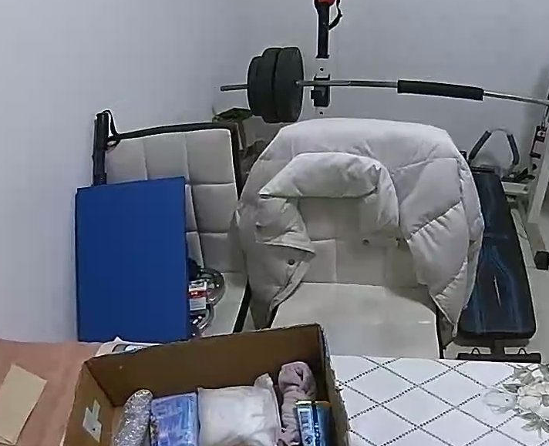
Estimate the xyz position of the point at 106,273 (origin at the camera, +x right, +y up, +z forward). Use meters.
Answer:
(-0.440, -0.108, 1.179)

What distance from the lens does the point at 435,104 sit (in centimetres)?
210.6

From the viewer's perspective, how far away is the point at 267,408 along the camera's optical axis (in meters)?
0.567

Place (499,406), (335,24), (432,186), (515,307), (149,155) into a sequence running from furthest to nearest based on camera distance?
(335,24)
(515,307)
(149,155)
(432,186)
(499,406)

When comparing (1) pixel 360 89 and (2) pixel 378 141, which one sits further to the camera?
(1) pixel 360 89

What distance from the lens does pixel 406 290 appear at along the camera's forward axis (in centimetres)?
119.2

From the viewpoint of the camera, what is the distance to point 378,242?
3.872ft

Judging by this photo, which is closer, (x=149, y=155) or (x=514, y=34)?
(x=149, y=155)

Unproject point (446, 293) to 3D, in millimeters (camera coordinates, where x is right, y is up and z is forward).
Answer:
(424, -169, 1111)

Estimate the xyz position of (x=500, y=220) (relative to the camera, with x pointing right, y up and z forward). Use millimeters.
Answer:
(951, 42, 1877)

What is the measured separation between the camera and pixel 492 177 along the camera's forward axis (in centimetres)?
213.1

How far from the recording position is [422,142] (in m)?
1.052

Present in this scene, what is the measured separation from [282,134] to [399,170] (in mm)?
289

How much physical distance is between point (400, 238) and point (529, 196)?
1325mm

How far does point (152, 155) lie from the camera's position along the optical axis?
4.161ft

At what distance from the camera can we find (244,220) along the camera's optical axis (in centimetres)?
121.4

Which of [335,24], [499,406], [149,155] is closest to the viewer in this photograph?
[499,406]

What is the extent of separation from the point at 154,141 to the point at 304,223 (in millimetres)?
470

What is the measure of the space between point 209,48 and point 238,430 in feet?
5.892

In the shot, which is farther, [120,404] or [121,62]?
[121,62]

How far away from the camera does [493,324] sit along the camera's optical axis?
1.484 metres

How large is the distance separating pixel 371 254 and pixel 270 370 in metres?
0.651

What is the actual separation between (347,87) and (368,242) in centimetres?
116.8
